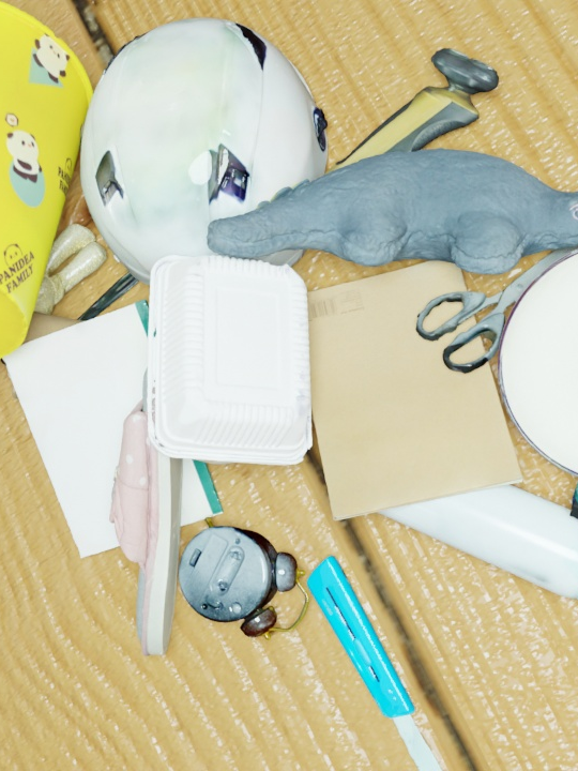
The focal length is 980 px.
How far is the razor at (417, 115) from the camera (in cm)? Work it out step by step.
Edges: (446, 49), (340, 167)
Physical span across the line of sight ≈ 13.8 cm
Apparent span = √((446 − 340)² + (167 − 49)²) = 159 px
Distance from the camera = focal length × physical span ÷ apparent span = 980 × 13.8 ÷ 159 = 85.1 cm
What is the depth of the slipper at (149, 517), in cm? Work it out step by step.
Edges: (144, 379), (144, 654)
Physical span across the line of sight ≈ 23.8 cm
Apparent span = 654 − 379 = 275 px
Distance from the camera = focal length × physical span ÷ apparent span = 980 × 23.8 ÷ 275 = 84.8 cm
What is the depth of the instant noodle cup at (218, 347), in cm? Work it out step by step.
Edges: (228, 257), (228, 463)
Physical span across the line of sight ≈ 16.4 cm
Apparent span = 463 − 257 = 206 px
Distance from the camera = focal length × physical span ÷ apparent span = 980 × 16.4 ÷ 206 = 78.0 cm
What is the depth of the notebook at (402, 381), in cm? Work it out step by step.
Edges: (377, 274), (430, 500)
Physical span across the line of sight ≈ 19.1 cm
Apparent span = √((430 − 377)² + (500 − 274)²) = 232 px
Distance from the camera = focal length × physical span ÷ apparent span = 980 × 19.1 ÷ 232 = 80.7 cm
